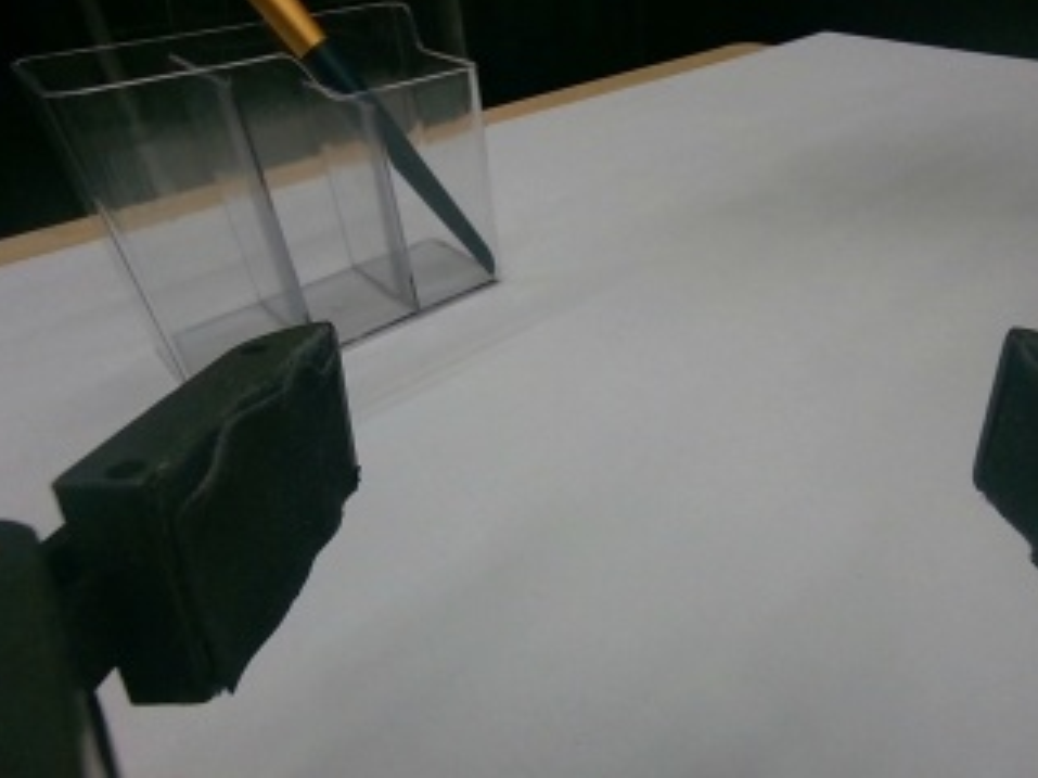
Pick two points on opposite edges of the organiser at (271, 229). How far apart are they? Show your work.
Actual span ≈ 12.2 cm
Edges: (102, 217), (482, 158)
Apparent span = √((482 - 102)² + (217 - 158)²) = 385 px
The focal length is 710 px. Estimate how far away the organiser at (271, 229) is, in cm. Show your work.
Depth = focal length · actual span / apparent span = 710 · 12.2 / 385 = 22.5 cm
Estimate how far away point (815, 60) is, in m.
0.640
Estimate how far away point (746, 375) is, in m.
0.243
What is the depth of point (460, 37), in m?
1.792
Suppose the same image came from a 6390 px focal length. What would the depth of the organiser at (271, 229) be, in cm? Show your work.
Depth = focal length · actual span / apparent span = 6390 · 12.2 / 385 = 202.5 cm
